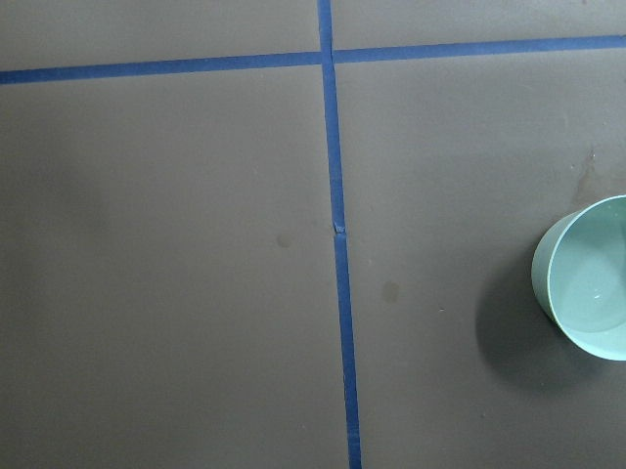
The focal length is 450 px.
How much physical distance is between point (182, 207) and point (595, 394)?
14.30 inches

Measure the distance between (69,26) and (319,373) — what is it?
32.4cm

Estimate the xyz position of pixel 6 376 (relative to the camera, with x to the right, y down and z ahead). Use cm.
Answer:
(-23.7, 10.8, 34.9)

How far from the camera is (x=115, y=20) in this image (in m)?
0.338

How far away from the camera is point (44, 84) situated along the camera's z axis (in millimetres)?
339

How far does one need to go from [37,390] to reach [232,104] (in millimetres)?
267

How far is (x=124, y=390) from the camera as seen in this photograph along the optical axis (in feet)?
1.160

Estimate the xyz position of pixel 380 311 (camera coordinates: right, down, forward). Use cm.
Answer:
(5.2, 5.8, 35.8)

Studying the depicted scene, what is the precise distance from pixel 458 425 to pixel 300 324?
15.1 cm

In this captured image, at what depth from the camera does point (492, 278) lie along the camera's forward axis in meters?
0.361

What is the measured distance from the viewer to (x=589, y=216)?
356mm

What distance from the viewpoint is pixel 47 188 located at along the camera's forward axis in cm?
34.3

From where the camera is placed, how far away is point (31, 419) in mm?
352

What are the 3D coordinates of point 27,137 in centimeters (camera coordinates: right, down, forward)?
(-21.4, -7.5, 34.0)

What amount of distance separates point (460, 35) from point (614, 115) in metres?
0.138

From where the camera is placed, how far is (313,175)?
0.350m

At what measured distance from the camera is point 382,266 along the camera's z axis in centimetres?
35.7

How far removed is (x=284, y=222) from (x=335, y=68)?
0.123 meters
